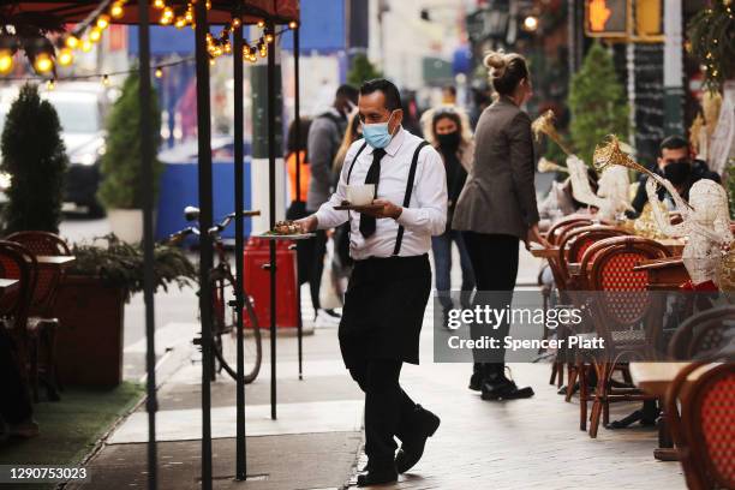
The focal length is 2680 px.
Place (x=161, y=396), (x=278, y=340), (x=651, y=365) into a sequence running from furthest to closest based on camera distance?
(x=278, y=340), (x=161, y=396), (x=651, y=365)

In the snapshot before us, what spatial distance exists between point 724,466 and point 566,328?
27.9 ft

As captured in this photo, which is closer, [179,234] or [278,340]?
[179,234]

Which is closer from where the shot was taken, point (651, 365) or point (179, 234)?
point (651, 365)

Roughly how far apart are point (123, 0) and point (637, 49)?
27.0 metres

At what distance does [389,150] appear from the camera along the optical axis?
1310cm

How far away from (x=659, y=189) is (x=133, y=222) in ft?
78.8

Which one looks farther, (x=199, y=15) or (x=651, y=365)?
(x=199, y=15)

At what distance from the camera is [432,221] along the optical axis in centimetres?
1276

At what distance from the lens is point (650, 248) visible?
49.0 ft

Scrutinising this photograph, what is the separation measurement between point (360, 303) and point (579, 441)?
2446mm

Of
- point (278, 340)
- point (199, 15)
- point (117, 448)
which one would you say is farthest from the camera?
point (278, 340)

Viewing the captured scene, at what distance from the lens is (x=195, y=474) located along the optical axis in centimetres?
1407

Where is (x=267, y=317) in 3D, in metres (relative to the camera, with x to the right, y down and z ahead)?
(-0.89, 0.65, 23.85)

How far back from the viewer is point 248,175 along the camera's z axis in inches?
1593

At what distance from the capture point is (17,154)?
2070 centimetres

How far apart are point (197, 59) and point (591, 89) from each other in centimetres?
2642

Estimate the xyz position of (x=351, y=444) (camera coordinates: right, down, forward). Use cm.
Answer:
(-9, 113, 1521)

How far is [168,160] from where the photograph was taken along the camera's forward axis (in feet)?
141

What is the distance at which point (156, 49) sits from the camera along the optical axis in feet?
127

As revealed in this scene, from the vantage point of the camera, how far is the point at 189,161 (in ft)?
141

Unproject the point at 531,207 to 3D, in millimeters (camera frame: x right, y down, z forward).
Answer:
(1039, -240, 16997)

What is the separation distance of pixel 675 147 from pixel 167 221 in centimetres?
2388
